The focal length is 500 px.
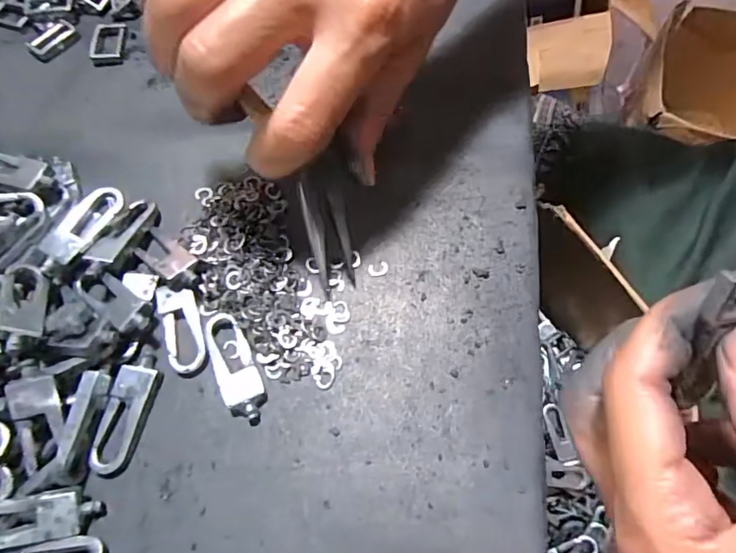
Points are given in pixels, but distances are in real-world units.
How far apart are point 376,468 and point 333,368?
40 mm

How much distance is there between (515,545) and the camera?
6.52 inches

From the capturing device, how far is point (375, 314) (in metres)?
0.201

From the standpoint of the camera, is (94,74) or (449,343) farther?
(94,74)

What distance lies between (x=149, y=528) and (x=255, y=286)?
0.305 ft

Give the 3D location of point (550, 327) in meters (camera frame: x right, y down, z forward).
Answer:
(0.143, 0.040, 0.392)

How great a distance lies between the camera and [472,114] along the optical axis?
243mm

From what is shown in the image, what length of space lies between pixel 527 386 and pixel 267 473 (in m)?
0.101

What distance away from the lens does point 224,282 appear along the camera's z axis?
20.0 cm

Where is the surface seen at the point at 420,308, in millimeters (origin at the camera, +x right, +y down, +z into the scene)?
(21, 13, 202)

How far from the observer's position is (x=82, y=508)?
0.170 metres

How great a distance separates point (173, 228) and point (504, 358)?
151 mm

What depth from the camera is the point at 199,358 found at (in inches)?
7.61

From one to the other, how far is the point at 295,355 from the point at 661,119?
0.863 m

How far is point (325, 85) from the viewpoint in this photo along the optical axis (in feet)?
0.518

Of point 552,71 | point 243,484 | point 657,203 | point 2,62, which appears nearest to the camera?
point 243,484

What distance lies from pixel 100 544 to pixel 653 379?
0.598 ft

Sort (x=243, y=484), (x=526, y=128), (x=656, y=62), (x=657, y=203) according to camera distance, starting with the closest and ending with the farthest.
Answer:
(x=243, y=484) < (x=526, y=128) < (x=657, y=203) < (x=656, y=62)

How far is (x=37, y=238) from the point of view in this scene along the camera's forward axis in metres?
0.205

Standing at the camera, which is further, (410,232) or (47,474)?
(410,232)

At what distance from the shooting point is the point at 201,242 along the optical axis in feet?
0.693

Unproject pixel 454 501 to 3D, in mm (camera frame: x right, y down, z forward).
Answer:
(30, 77, 171)

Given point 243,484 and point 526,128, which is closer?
point 243,484
